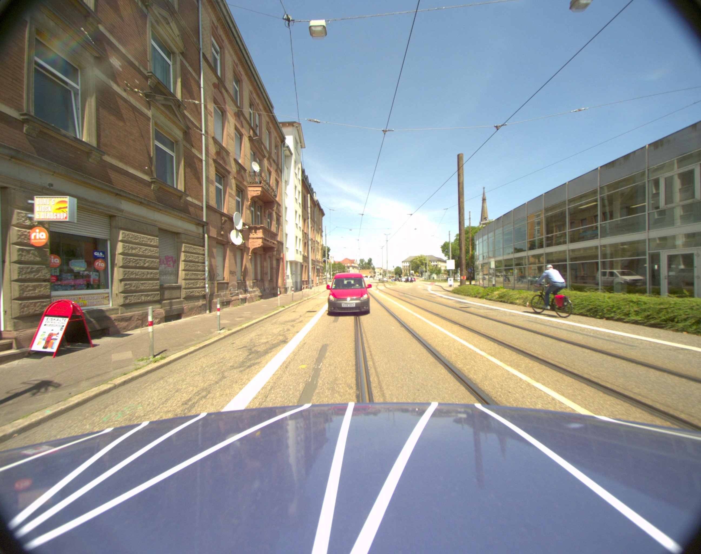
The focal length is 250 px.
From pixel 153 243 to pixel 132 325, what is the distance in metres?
2.68

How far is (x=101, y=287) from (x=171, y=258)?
2.61m

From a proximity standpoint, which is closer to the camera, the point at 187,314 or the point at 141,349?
the point at 141,349

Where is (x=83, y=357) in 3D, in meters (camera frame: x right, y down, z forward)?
(-5.86, 1.69, 5.38)

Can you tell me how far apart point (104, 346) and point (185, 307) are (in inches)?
138

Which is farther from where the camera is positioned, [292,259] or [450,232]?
[450,232]

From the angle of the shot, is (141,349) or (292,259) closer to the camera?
(141,349)

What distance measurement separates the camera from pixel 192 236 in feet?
33.4

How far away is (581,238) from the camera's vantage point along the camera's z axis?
49.5ft

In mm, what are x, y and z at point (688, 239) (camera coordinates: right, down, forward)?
(13887, -1668, 10151)

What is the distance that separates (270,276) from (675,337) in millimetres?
20589

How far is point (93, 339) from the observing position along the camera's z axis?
6.33 meters

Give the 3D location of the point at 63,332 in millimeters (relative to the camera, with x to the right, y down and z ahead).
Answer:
(-5878, 1070, 5009)

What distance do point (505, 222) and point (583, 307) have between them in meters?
18.0

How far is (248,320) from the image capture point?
9.96 meters

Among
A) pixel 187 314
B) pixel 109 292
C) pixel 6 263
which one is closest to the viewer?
pixel 6 263

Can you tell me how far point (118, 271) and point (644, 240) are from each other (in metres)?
20.3

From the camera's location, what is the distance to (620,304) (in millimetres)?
7926

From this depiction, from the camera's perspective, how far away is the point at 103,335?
6487 mm

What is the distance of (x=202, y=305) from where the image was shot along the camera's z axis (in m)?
10.6

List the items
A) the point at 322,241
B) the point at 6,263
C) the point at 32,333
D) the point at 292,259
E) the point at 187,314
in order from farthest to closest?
the point at 322,241, the point at 292,259, the point at 187,314, the point at 32,333, the point at 6,263

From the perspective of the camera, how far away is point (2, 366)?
4431mm

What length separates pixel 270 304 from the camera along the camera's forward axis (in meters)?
15.9
